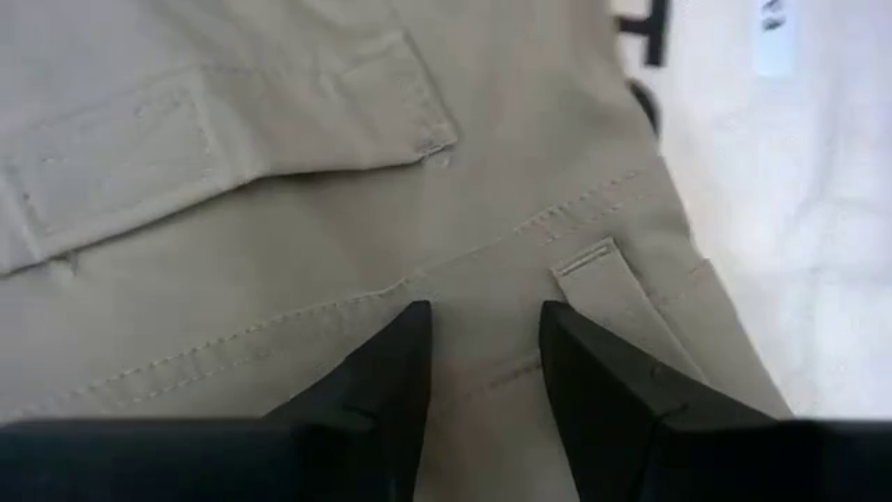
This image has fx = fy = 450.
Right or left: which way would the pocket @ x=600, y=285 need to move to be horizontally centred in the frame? left
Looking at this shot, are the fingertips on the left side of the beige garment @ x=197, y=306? No
